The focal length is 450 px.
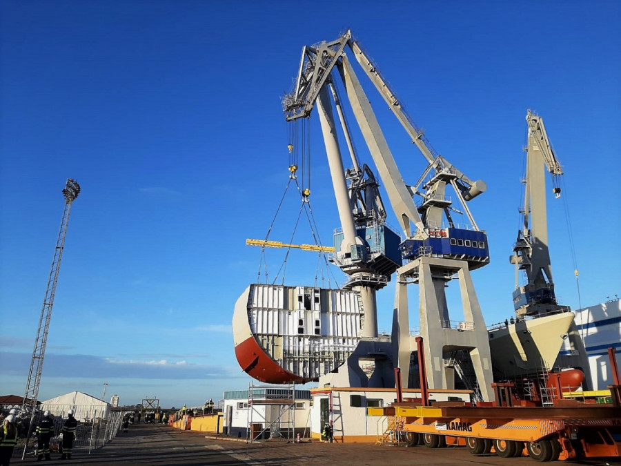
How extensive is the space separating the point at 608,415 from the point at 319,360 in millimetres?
22870

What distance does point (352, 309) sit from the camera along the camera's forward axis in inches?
1496

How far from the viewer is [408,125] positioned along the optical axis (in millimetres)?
46281

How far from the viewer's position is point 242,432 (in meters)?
35.7

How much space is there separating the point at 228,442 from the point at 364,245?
95.1 feet

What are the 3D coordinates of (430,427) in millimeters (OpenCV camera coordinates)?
(5452, 8811, 20297)

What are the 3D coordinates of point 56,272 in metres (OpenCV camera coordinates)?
(-24.75, 3.84, 43.75)

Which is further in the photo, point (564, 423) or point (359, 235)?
point (359, 235)

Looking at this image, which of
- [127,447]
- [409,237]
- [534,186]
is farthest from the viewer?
[534,186]

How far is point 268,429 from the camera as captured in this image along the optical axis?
32.4 metres

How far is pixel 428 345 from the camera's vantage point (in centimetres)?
3650

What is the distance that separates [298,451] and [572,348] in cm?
3206

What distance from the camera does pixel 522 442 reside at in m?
16.3

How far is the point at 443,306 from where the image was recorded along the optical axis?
41.1 meters

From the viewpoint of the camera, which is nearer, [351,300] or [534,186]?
[351,300]

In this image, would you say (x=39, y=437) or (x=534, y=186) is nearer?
(x=39, y=437)

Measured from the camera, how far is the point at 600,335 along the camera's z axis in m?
61.9

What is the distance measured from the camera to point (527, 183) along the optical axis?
53.0 m

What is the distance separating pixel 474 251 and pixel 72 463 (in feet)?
115

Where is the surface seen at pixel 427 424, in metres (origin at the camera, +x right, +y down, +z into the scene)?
(5.44, 8.89, 20.84)

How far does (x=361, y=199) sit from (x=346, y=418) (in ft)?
114

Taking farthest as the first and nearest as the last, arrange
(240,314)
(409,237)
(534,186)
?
(534,186) > (409,237) > (240,314)

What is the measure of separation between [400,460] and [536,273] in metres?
39.2
